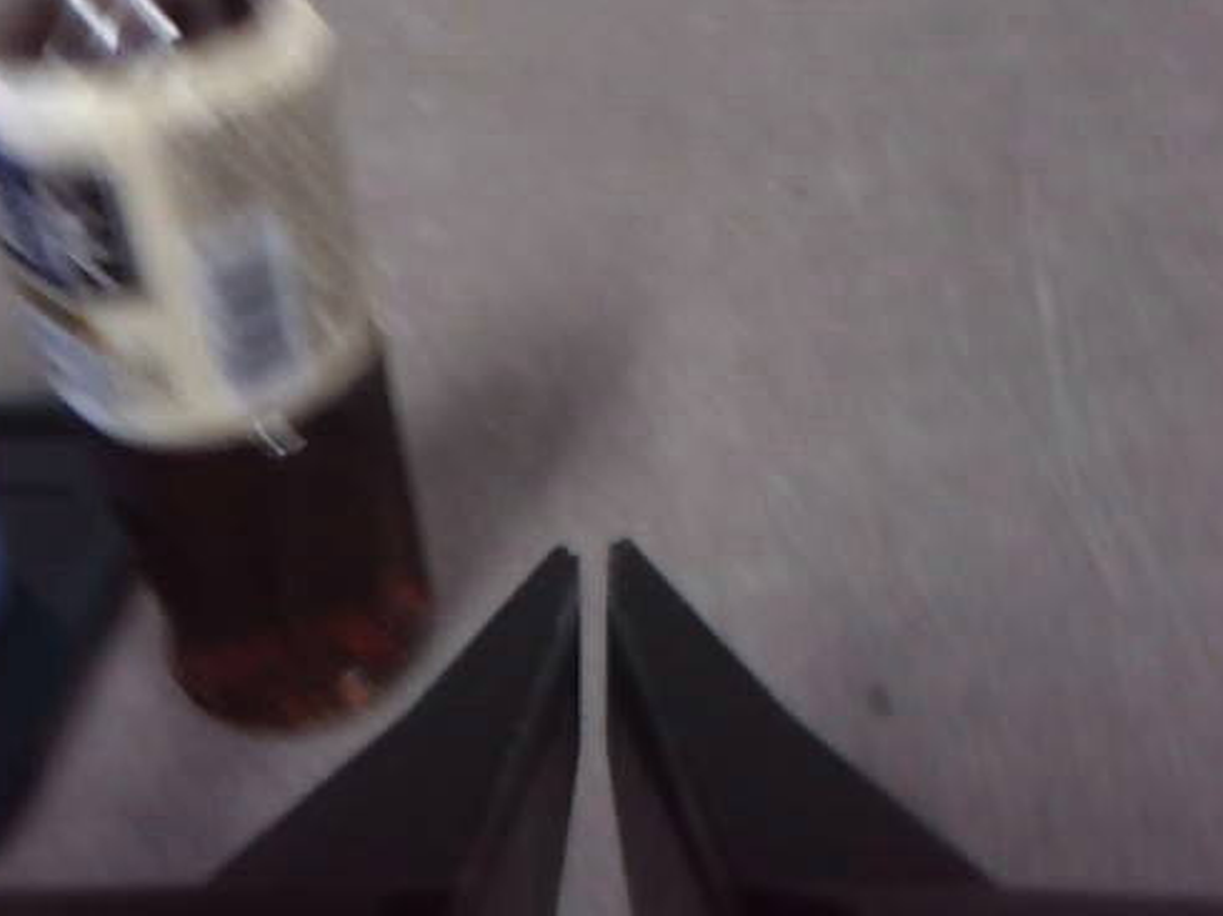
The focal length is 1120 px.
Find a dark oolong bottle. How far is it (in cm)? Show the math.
Position in the image: (206, 316)
Edges: (25, 319), (350, 195)
Size in the image = sqrt((350 - 25)**2 + (319 - 195)**2) = 348 px
Physical size ~ 6.2 cm
Distance = focal length * physical size / size in the image = 1120 * 6.2 / 348 = 20.0 cm
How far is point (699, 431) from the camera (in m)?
0.348
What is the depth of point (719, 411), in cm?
35.5
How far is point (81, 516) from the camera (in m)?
0.324
